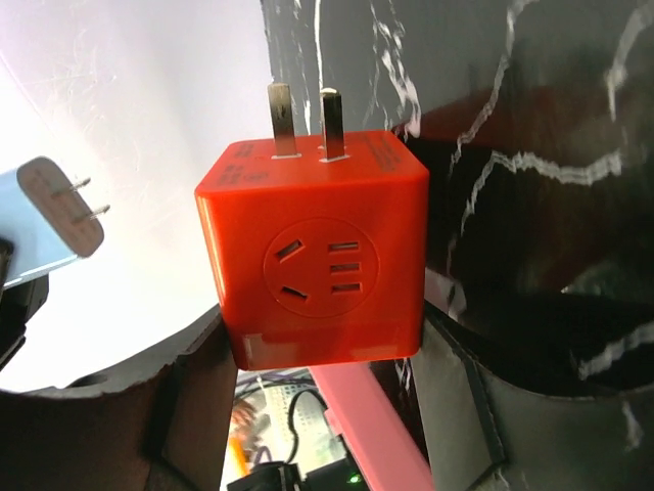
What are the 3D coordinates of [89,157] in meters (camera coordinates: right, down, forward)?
(-0.245, -0.094, 0.402)

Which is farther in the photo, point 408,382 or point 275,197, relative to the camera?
point 408,382

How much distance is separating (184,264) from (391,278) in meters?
0.49

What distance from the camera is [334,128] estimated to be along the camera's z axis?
0.348ft

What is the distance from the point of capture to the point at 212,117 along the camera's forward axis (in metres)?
0.41

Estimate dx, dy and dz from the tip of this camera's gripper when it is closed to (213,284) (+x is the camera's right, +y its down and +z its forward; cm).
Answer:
(-17.3, 3.2, 44.4)

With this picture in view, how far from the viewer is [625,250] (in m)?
0.07

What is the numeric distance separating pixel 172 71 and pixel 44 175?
253 millimetres

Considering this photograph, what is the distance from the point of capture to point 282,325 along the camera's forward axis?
11.0cm

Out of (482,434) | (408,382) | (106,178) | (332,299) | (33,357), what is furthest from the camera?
(33,357)

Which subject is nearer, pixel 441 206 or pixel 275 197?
pixel 275 197

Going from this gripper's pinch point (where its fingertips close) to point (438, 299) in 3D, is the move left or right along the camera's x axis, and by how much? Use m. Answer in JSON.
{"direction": "right", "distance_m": 0.041}

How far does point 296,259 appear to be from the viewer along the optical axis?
3.95 inches

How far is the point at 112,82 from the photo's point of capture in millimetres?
361

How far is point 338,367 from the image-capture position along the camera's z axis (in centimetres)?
22.5

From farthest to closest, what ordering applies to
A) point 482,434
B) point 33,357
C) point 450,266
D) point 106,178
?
point 33,357 > point 106,178 > point 450,266 > point 482,434

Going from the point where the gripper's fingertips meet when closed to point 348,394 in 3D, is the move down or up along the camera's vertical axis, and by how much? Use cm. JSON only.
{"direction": "down", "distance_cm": 5.9}

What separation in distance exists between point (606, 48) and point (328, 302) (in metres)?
0.08

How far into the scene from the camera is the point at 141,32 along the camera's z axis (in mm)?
339

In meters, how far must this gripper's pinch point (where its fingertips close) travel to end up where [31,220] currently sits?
0.12

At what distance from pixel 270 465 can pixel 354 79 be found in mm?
426

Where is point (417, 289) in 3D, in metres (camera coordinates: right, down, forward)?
(0.023, 0.011, 0.108)

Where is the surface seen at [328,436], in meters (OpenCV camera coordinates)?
(-0.005, 0.339, 0.725)

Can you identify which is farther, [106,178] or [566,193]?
[106,178]

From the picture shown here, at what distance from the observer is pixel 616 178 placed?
0.07 metres

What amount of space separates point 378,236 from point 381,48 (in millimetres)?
74
